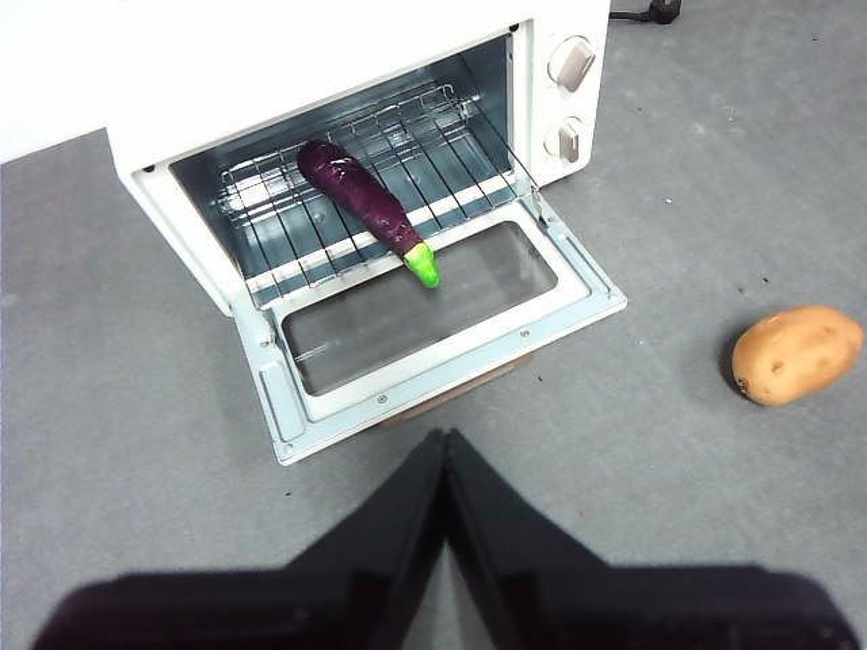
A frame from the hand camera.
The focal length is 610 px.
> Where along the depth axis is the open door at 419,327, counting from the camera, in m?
Roughly 0.547 metres from the viewpoint.
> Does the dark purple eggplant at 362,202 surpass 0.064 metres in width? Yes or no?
no
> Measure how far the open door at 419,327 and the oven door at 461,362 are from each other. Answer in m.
Close to 0.090 metres.
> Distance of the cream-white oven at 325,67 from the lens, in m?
Maybe 0.418 metres.
